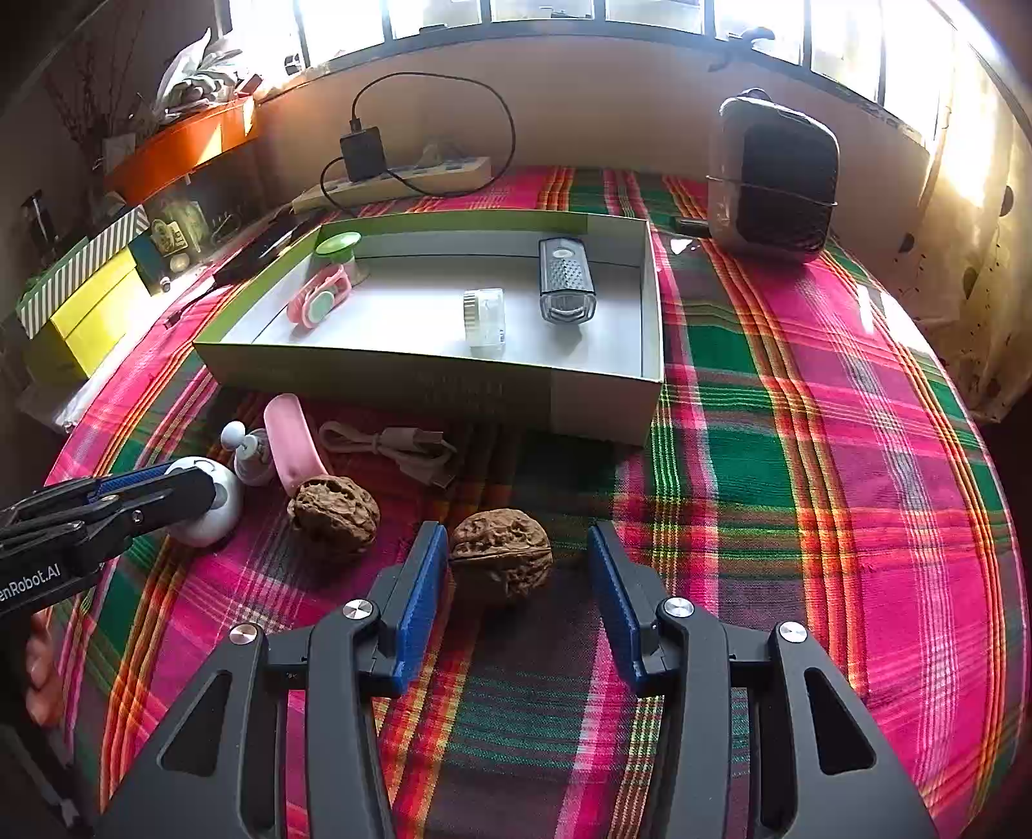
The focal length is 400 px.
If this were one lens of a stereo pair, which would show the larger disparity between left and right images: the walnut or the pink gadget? the walnut
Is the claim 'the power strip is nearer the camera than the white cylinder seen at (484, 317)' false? yes
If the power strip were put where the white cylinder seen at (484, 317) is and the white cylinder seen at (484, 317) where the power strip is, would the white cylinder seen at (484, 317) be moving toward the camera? no
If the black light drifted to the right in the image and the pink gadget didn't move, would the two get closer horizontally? no
